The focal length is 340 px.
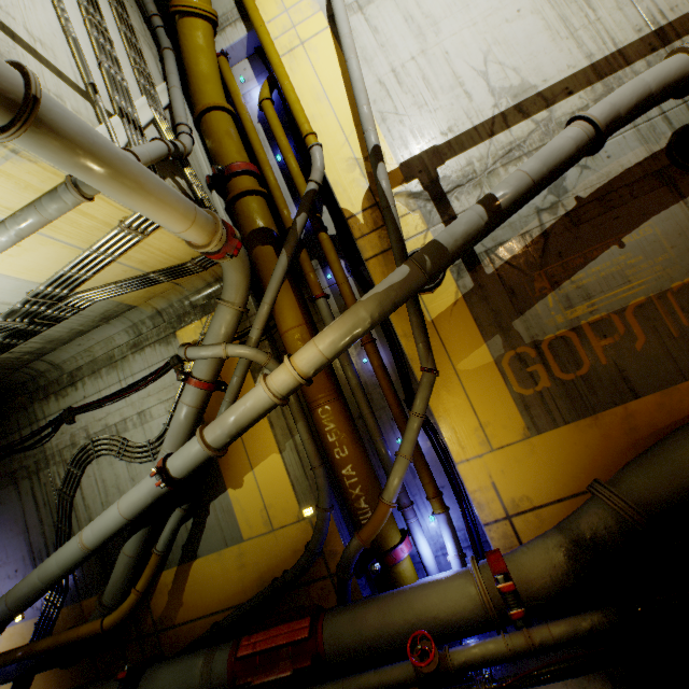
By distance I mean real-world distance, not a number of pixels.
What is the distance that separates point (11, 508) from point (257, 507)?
6243mm

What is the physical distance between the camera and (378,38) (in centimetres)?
696

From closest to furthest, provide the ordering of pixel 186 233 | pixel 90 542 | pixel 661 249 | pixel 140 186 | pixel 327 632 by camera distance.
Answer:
1. pixel 140 186
2. pixel 186 233
3. pixel 327 632
4. pixel 661 249
5. pixel 90 542

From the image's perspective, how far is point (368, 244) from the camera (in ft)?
21.8

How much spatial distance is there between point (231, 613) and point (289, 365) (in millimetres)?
4862

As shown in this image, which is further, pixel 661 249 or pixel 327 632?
pixel 661 249

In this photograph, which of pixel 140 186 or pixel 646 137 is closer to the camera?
pixel 140 186

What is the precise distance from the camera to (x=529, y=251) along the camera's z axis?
5980 millimetres

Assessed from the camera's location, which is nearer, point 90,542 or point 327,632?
point 327,632

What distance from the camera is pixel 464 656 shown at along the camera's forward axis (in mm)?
4195

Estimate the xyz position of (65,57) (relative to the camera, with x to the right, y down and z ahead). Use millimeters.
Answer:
(-3545, -3640, 4371)

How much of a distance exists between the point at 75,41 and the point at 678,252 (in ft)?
30.3

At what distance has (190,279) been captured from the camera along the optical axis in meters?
7.00

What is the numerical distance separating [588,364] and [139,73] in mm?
9110

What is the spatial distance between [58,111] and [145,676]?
8.08 m

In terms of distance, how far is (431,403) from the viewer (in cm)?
612

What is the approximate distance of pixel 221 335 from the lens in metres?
6.40

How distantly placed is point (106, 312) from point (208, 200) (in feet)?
10.2

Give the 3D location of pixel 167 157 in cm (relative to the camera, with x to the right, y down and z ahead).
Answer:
(-270, -285, 525)

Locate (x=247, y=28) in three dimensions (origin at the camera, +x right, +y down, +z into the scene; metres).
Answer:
(-2.18, -7.05, 7.69)

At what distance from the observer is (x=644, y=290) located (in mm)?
5543

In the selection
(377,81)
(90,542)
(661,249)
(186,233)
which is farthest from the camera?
(377,81)

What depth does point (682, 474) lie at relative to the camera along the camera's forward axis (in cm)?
420
